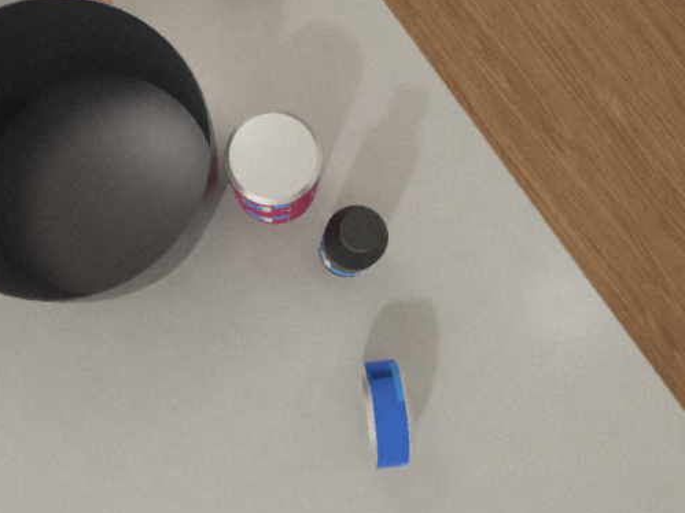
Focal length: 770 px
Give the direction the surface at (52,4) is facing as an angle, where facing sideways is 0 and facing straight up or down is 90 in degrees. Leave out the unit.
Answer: 1
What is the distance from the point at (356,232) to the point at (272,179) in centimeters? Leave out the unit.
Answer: 8
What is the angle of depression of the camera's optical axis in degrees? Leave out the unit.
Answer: 83
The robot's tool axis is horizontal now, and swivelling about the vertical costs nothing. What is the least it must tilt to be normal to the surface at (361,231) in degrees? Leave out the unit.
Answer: 90
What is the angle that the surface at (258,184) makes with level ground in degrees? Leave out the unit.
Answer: 0
